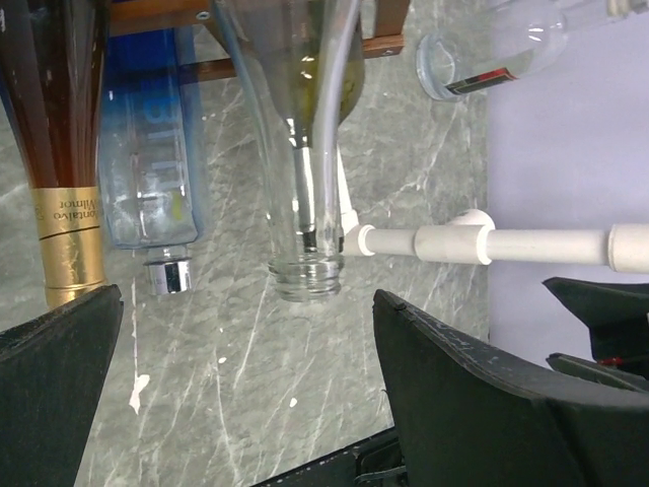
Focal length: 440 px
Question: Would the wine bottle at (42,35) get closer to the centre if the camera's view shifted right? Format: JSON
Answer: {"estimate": "no"}

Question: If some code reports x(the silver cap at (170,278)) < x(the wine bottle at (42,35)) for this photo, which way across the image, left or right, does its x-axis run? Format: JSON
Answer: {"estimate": "left"}

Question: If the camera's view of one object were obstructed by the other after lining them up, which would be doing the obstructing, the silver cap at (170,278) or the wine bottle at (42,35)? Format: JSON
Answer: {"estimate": "the wine bottle"}

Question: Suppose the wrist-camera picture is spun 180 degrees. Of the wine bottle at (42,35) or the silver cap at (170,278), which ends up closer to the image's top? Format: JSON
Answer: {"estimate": "the silver cap"}

